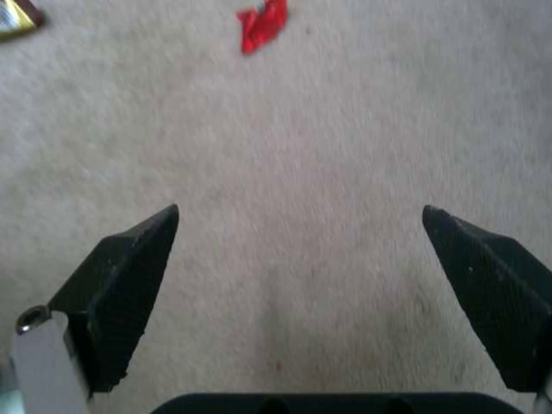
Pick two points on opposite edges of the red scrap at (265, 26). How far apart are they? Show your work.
Physical size: about 5.5 cm
Edge pixels: (241, 29), (284, 24)
Size in the image = sqrt((284 - 241)^2 + (29 - 24)^2) = 43 px
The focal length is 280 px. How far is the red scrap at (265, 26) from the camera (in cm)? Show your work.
Depth = focal length * physical size / size in the image = 280 * 5.5 / 43 = 35.8 cm
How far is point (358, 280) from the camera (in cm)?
21.4
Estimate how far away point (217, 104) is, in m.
0.295
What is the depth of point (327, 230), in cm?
23.3
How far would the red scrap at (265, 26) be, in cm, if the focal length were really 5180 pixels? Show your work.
Depth = focal length * physical size / size in the image = 5180 * 5.5 / 43 = 662.6 cm
